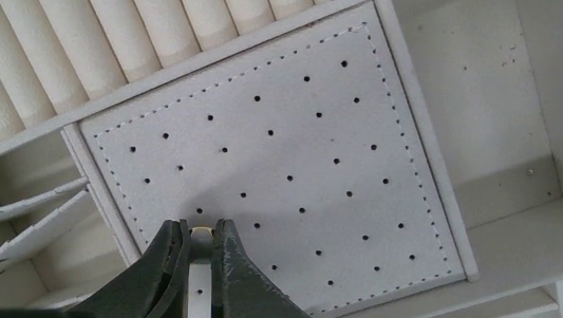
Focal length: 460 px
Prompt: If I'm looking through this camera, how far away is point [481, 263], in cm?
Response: ~16.3 cm.

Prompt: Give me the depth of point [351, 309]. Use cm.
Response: ~16.2 cm.

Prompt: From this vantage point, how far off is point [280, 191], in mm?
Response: ~152 mm.

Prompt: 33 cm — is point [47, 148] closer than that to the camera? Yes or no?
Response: Yes.

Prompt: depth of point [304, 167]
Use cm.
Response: ~15.0 cm.

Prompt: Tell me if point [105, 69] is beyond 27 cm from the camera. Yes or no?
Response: No.

